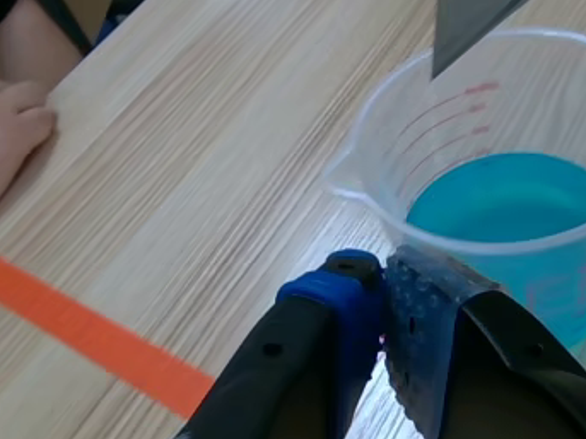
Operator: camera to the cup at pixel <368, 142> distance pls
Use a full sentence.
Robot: The cup at pixel <368, 142> is at a depth of 22.1 centimeters.
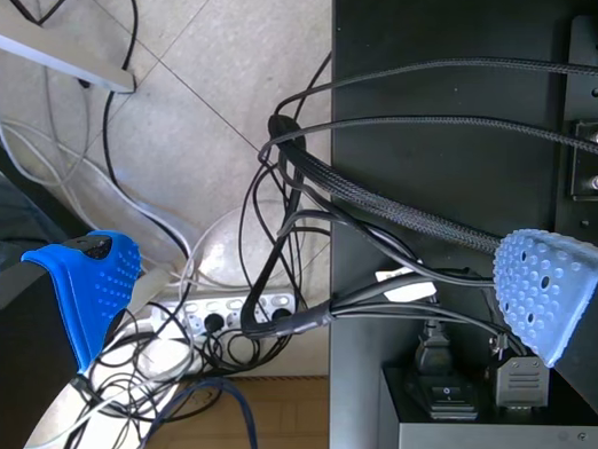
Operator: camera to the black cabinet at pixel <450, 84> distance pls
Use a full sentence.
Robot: The black cabinet at pixel <450, 84> is at a depth of 31.5 centimeters.
